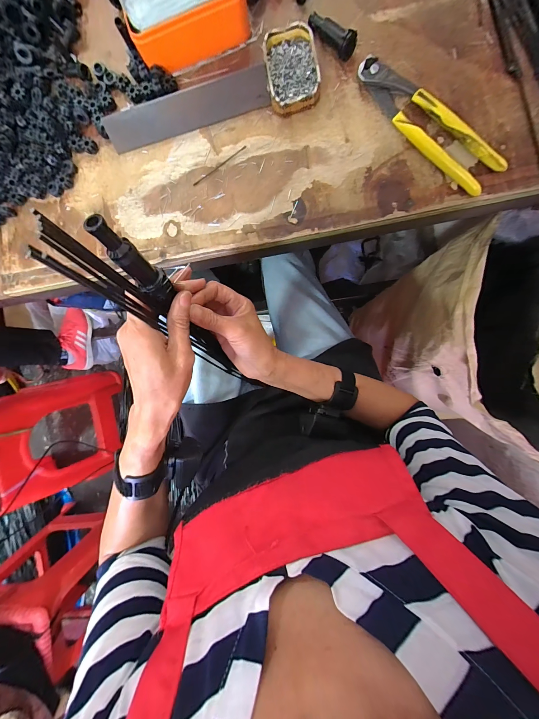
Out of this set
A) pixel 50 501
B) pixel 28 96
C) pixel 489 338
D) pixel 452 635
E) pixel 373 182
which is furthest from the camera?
pixel 50 501

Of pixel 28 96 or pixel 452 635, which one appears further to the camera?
pixel 28 96

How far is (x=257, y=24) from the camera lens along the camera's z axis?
34.8 cm

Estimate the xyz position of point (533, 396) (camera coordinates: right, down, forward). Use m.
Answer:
(0.469, 0.065, 0.474)

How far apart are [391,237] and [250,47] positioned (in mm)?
932

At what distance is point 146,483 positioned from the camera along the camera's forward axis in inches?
11.44

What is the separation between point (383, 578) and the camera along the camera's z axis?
0.576 feet

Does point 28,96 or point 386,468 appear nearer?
point 386,468

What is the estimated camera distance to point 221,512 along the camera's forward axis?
0.261m

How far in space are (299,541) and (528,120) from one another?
0.506 meters

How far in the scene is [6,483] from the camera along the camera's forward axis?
0.749 meters

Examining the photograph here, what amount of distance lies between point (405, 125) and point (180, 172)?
0.288m

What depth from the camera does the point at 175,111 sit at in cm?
34.7

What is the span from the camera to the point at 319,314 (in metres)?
0.535

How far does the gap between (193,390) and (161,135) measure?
37.6 cm

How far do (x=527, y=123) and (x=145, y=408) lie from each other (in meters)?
0.522

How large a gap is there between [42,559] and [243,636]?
1.492 metres

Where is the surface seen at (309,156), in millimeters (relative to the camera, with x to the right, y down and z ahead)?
(52, -261, 344)

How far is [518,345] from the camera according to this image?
52.8 centimetres

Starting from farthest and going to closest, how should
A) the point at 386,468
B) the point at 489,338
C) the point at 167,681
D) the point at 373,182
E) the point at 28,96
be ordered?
the point at 489,338 → the point at 28,96 → the point at 373,182 → the point at 386,468 → the point at 167,681

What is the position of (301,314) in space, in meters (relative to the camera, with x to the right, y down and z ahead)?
(0.066, -0.092, 0.543)

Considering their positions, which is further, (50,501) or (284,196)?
(50,501)

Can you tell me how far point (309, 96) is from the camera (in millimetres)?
323
